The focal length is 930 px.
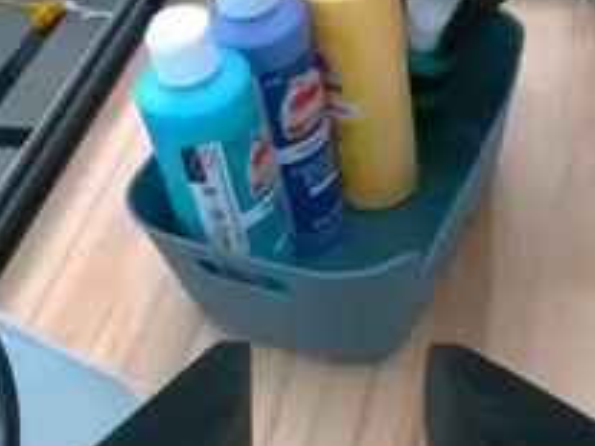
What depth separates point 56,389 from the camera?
0.793 ft

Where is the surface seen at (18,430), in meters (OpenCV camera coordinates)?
(-0.064, 0.048, 0.211)

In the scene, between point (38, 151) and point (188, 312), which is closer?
point (188, 312)

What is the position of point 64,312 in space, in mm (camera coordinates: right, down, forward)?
(-127, 48, 500)

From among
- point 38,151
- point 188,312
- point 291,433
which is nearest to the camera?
point 291,433

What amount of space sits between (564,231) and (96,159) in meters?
0.290

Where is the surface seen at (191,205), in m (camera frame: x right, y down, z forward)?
(-0.048, -0.008, 0.412)

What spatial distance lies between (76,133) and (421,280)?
291 mm

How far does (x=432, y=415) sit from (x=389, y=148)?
0.371 meters

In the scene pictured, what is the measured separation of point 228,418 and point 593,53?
549 mm

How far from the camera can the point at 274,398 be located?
1.438ft

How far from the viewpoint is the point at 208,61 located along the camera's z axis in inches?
15.11

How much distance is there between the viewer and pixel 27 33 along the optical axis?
2.421 m

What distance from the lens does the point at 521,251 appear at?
1.569 ft

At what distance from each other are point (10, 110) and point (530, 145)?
184.6 centimetres

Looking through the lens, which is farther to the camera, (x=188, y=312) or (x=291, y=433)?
(x=188, y=312)

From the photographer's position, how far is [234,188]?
1.343 ft

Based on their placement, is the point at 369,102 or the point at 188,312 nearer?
the point at 369,102

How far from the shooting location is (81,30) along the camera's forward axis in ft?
7.806

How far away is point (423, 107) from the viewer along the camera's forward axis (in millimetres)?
511

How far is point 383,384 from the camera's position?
0.434 m

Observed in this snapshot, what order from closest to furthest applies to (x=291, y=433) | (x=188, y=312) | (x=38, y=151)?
(x=291, y=433), (x=188, y=312), (x=38, y=151)

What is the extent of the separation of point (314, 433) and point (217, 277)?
8.3 cm
